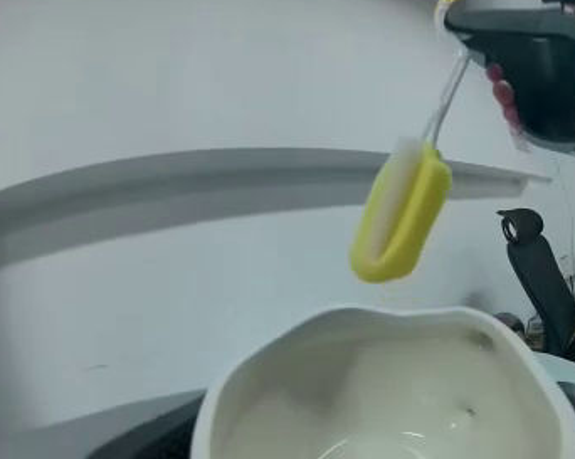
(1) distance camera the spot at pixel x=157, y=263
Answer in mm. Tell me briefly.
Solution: 875 mm or so.
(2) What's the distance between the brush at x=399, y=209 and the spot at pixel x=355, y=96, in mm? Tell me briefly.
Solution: Just about 1152 mm.
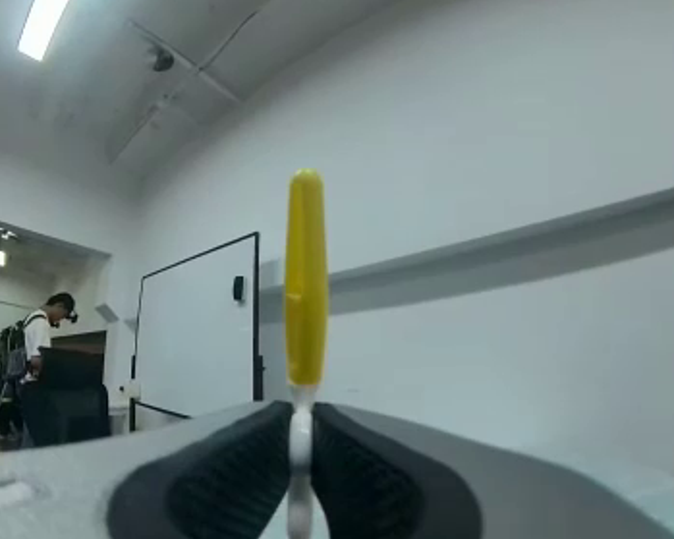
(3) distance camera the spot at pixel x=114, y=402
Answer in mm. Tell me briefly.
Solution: 1885 mm or so.
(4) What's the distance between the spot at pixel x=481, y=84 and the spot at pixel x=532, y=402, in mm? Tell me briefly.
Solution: Just about 1391 mm.
